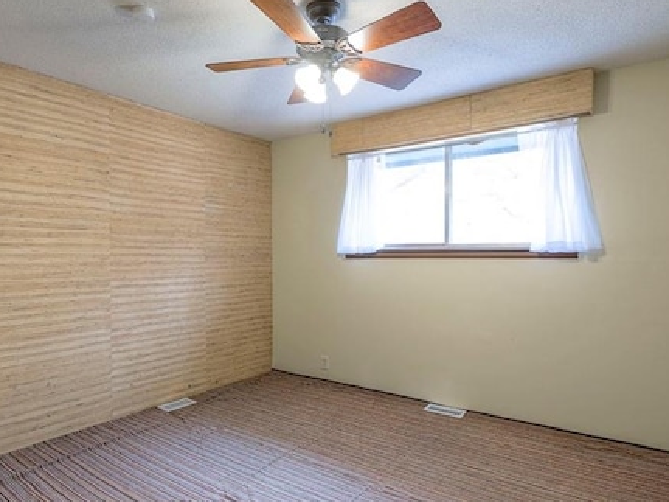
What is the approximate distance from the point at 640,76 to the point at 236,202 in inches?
130

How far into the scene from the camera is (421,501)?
7.69ft

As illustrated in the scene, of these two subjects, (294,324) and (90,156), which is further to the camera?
(294,324)

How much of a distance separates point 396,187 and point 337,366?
5.94 ft

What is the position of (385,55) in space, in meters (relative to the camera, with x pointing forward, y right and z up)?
(2.79, 0.30, 1.20)

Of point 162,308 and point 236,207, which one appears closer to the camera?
point 162,308

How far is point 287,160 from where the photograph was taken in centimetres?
472

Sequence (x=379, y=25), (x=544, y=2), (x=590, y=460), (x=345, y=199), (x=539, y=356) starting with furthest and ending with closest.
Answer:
1. (x=345, y=199)
2. (x=539, y=356)
3. (x=590, y=460)
4. (x=544, y=2)
5. (x=379, y=25)

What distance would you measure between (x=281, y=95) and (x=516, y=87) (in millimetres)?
1714

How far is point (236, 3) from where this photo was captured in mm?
2138

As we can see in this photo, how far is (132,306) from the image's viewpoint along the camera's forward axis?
135 inches

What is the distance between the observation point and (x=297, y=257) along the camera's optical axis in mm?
4649

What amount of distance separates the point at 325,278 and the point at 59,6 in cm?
305

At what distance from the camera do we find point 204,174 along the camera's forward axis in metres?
4.07

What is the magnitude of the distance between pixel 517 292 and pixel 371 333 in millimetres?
1317

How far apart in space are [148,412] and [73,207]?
1718 mm

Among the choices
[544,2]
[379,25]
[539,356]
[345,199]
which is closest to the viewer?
[379,25]

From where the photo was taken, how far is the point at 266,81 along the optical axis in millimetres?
3099

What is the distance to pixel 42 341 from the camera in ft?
9.29

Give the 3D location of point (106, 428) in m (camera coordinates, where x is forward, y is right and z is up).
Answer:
(3.10, -1.70, -1.31)

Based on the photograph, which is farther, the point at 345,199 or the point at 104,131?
the point at 345,199

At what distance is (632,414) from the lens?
10.1 ft

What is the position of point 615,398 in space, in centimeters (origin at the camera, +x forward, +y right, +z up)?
(312, 185, -99)
